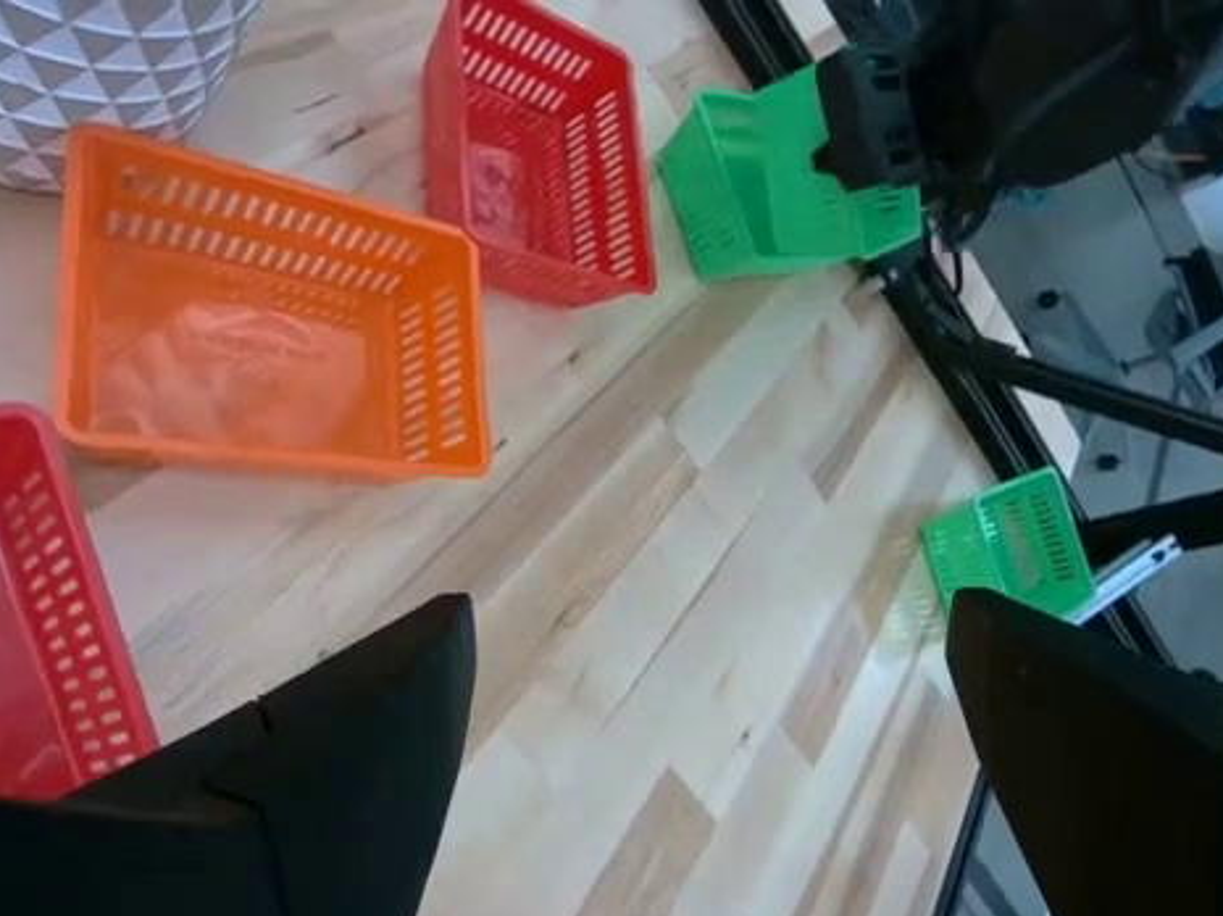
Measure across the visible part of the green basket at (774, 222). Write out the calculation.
Actual size ≈ 11.9 cm
Edge pixels: (768, 88), (809, 268)
Apparent size = sqrt((809 - 768)^2 + (268 - 88)^2) = 185 px
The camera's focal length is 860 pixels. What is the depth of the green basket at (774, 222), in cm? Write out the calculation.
Depth = focal length * actual size / apparent size = 860 * 11.9 / 185 = 55.3 cm
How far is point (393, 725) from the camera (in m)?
0.080
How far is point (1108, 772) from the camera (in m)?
0.076
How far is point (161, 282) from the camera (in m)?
0.343
